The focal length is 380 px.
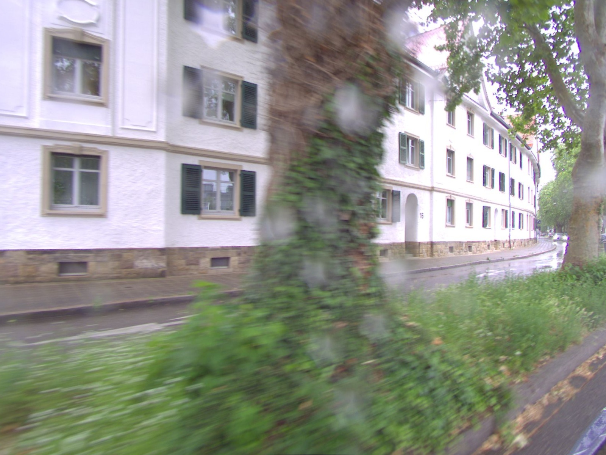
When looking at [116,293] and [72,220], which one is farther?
[72,220]

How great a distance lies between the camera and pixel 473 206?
25377 mm

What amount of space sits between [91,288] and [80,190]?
3339 mm

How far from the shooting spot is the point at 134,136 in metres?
10.9

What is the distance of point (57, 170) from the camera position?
1064cm

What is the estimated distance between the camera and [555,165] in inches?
2601

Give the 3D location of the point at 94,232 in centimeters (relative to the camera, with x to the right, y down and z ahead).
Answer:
(-574, 12, 1054)

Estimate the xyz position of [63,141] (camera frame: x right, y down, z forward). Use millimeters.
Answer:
(-6415, -2226, 10233)

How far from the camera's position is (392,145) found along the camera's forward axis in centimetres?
1840

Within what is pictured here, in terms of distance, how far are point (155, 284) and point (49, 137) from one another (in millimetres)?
4688

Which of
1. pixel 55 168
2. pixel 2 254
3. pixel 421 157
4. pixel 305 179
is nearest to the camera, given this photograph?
pixel 305 179

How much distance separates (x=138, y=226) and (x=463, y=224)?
1990 cm

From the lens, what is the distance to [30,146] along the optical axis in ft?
32.7

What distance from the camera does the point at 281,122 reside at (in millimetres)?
2927

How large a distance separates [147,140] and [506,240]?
29872mm

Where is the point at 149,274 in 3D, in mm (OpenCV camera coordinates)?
(-4403, 1297, 10983)

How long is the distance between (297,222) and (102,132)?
31.9ft

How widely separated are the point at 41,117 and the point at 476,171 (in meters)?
24.4

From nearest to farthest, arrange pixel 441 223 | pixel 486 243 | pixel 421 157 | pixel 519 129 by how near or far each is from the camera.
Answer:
pixel 519 129, pixel 421 157, pixel 441 223, pixel 486 243

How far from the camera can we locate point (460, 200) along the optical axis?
23.4 metres

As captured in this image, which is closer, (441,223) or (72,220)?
(72,220)

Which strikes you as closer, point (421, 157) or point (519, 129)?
point (519, 129)

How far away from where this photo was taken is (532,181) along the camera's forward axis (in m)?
41.6
